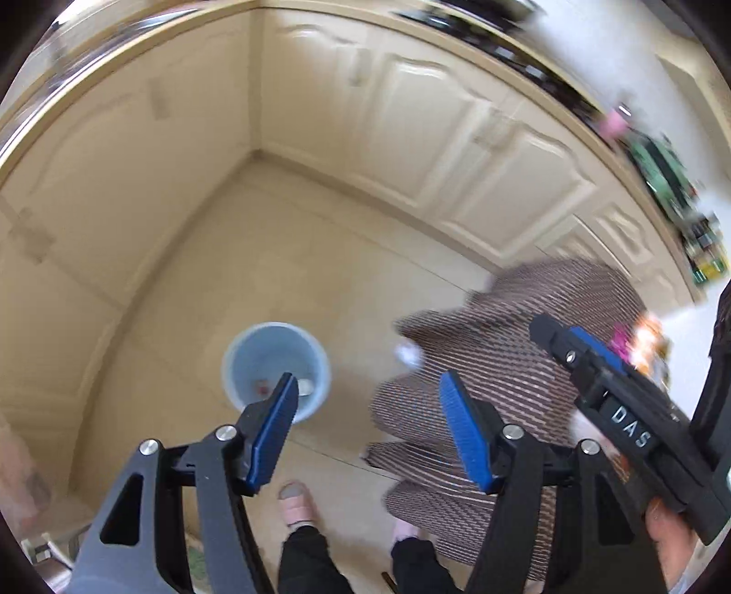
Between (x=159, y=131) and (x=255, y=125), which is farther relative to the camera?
(x=255, y=125)

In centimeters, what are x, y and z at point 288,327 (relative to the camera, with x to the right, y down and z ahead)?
(-19.2, 5.4, 65.5)

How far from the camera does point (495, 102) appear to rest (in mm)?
556

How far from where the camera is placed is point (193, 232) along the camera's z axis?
36.74 inches

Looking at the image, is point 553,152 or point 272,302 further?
point 272,302

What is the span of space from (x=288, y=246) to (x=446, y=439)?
87.2 cm

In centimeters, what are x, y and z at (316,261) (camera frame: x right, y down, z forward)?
(-19.4, -16.3, 102.4)

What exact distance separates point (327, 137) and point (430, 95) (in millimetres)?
428

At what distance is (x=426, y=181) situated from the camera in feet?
3.023

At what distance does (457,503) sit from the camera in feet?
1.248

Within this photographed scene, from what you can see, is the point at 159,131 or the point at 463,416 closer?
the point at 463,416

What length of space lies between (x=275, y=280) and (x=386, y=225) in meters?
0.517

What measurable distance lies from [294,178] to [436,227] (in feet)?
2.136

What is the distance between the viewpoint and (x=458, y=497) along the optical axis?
0.339m

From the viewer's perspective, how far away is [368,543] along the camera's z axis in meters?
0.718

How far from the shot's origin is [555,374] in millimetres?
270

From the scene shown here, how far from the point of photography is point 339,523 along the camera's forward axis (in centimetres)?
72.6

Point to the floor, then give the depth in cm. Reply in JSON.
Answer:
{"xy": [283, 256], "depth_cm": 100.1}
